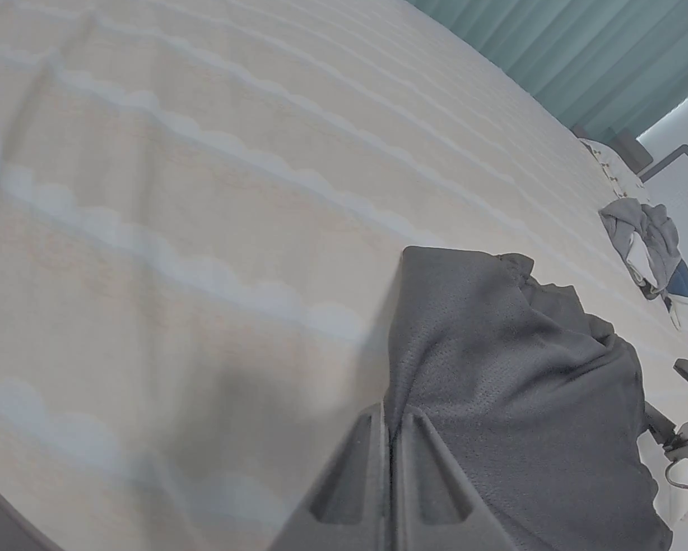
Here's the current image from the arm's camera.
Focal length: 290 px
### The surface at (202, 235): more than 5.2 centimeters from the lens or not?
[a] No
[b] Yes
b

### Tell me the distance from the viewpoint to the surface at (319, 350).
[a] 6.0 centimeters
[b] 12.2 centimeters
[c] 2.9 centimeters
b

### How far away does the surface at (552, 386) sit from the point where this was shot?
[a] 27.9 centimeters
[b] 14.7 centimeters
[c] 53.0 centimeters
b

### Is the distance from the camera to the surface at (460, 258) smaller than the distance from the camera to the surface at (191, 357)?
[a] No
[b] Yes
a

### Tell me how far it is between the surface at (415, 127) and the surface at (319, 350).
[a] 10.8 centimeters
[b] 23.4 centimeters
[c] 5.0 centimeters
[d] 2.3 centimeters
b

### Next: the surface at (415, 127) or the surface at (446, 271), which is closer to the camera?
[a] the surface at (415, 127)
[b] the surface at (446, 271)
b

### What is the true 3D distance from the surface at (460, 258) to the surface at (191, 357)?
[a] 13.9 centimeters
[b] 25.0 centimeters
a

